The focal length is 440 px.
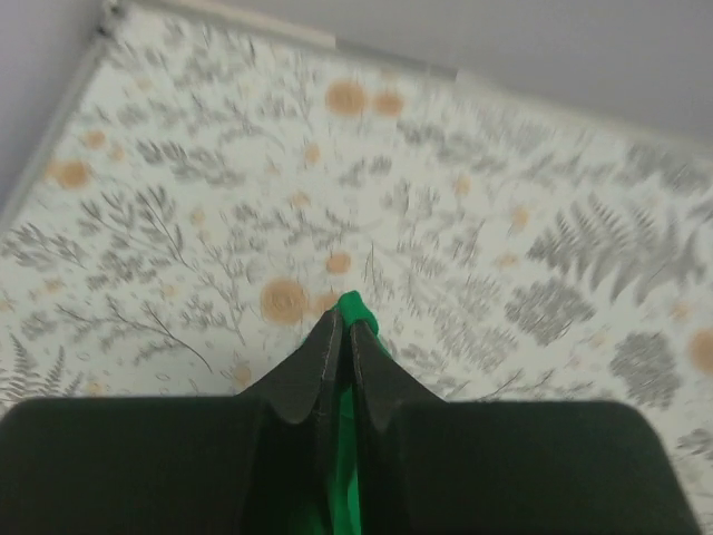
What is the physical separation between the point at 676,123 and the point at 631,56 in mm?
98

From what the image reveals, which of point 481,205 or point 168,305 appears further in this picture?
point 481,205

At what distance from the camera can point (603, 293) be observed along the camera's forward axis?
36.9cm

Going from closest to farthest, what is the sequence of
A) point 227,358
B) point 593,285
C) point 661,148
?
point 227,358 → point 593,285 → point 661,148

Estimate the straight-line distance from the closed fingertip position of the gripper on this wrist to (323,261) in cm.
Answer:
22.4

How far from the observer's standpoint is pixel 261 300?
1.183 ft

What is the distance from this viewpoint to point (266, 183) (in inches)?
15.30

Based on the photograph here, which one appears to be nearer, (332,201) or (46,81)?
(332,201)

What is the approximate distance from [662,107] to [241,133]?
0.392 m

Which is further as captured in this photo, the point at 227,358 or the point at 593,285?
the point at 593,285

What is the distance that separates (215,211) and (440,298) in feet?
0.680

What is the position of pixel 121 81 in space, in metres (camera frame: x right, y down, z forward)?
(-0.217, -0.182, 0.415)

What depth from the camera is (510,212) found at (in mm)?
387

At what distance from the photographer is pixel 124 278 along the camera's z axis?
0.363m

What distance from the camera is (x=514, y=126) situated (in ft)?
1.345

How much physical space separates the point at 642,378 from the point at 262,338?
12.20 inches

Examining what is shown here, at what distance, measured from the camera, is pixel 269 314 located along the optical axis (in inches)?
14.08

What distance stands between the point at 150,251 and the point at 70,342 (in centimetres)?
9.5

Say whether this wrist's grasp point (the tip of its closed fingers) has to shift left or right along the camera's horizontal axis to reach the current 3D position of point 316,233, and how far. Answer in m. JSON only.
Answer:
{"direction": "left", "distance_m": 0.025}

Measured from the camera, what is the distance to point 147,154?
15.53 inches

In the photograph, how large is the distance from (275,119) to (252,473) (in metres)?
0.410

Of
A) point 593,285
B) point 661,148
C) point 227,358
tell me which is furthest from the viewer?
point 661,148

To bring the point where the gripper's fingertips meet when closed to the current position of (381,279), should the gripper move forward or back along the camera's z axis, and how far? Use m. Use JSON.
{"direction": "forward", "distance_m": 0.218}

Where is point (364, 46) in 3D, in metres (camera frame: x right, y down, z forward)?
(0.017, -0.227, 0.438)

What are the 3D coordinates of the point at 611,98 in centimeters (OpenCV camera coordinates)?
(25.0, -16.4, 41.1)

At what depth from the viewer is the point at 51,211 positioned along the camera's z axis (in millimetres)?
378

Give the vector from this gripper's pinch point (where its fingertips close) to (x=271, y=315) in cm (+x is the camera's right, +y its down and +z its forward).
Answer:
(-6.1, 1.8, 20.8)
